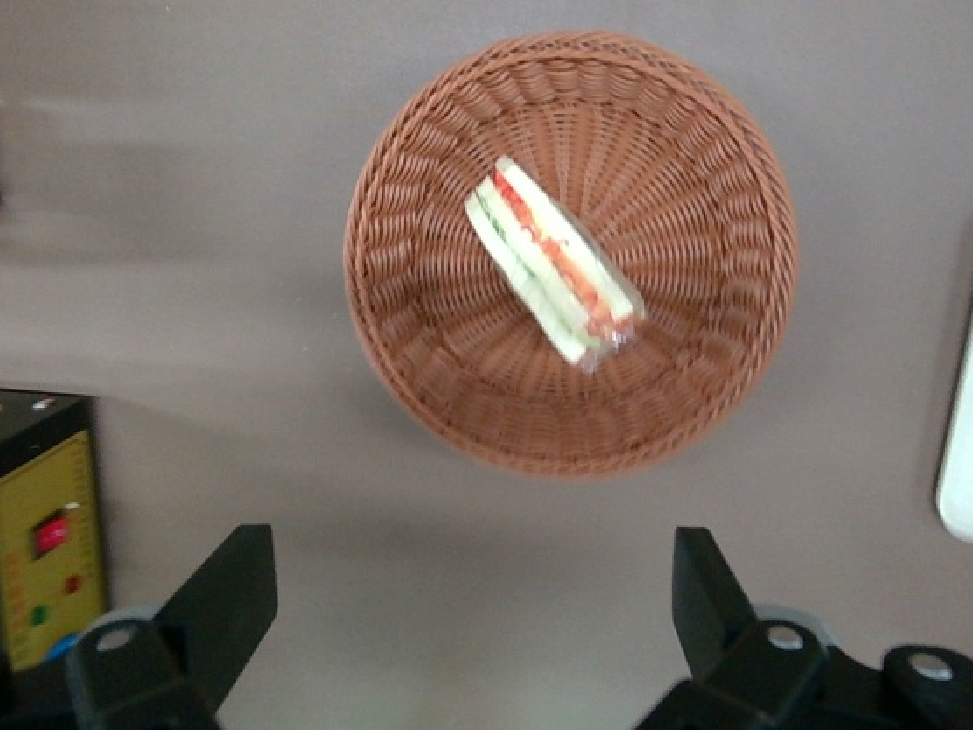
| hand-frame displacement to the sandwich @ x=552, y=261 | 27 millimeters to the right; 46 millimeters up; 244 millimeters forward. |
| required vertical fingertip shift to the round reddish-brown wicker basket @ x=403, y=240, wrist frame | 54 millimeters up. |
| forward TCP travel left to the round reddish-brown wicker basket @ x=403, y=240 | 325 millimeters. |
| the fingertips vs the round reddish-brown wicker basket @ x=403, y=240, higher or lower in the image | Lower. |
